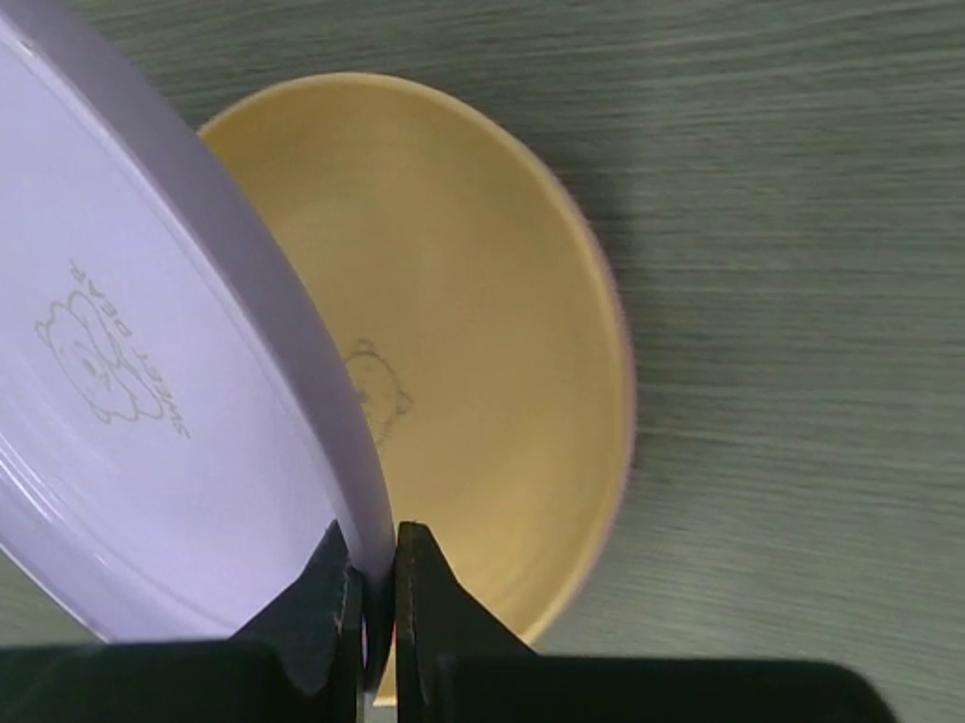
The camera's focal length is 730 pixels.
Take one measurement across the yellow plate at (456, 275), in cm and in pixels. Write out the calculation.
Real size ≈ 15.6 cm
Opposite edges: (341, 74), (591, 567)
Apparent size = √((591 − 341)² + (567 − 74)²) = 553 px
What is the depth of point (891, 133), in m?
0.193
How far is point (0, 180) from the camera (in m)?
0.144
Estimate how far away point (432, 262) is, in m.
0.237
